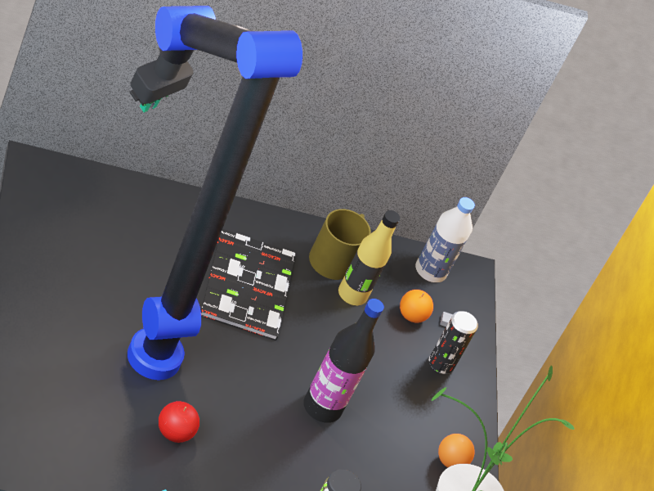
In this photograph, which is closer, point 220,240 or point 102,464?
point 102,464

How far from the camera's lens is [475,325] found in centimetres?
477.9

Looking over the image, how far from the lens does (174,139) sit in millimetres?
5192

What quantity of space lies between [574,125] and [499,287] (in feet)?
2.173

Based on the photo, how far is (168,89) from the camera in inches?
177.82

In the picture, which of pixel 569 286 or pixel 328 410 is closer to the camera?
pixel 328 410

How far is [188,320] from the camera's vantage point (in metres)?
4.540

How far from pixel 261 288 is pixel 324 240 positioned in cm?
15.6

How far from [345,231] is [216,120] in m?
0.396

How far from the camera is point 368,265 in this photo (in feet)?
15.802

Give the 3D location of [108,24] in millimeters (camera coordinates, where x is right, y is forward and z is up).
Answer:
(-427, 4964, 430)

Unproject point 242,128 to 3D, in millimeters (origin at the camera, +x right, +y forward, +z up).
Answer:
(-140, 4210, 194)

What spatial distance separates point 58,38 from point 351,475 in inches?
44.23

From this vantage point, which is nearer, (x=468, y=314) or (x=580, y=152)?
(x=468, y=314)

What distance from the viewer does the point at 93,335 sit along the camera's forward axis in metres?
4.645

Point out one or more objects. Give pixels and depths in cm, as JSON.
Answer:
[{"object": "can", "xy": [453, 342], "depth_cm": 478.7}]

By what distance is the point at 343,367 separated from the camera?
4.571m

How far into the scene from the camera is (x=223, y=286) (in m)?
4.807
